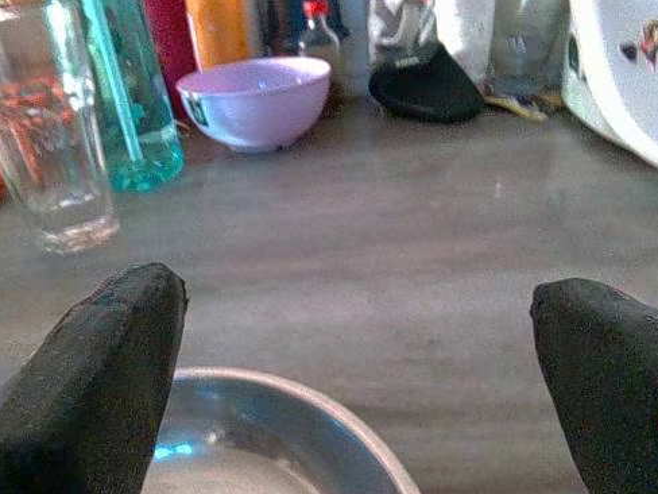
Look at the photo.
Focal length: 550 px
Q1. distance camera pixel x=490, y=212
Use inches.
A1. 14.2 inches

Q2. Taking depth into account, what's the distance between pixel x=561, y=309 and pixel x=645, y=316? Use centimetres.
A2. 1.5 centimetres

